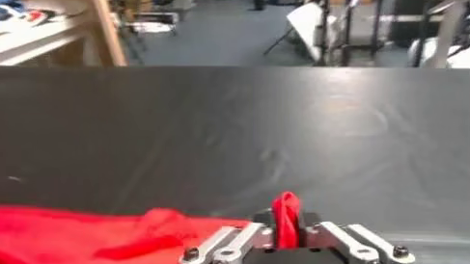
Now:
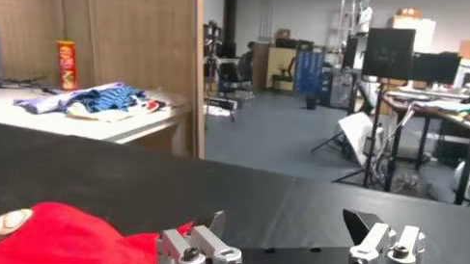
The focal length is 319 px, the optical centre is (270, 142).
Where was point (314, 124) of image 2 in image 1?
[263, 25]
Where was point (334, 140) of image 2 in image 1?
[286, 38]
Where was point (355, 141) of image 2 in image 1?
[307, 35]
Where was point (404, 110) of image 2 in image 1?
out of view
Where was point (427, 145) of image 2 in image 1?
[380, 30]
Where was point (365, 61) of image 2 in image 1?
out of view
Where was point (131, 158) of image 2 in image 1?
out of view
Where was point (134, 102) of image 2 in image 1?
[6, 14]
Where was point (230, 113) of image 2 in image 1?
[170, 27]
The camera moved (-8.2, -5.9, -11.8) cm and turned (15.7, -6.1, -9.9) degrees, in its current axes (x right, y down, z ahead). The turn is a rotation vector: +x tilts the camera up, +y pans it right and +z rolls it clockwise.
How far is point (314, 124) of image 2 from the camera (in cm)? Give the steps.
Match in image 1: (263, 25)
Lens distortion: small
With the camera's turn undone = (263, 25) rotated by (-15.7, 6.1, 9.9) degrees = (308, 120)
Parallax in x = 308 − 314 = -6 px, too small to triangulate
Depth ≈ 469.3 cm
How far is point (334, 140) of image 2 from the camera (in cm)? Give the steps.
Match in image 1: (286, 38)
Lens distortion: small
With the camera's turn undone = (286, 38) rotated by (-15.7, 6.1, 9.9) degrees = (329, 135)
Parallax in x = 329 − 334 = -5 px, too small to triangulate
Depth ≈ 385.9 cm
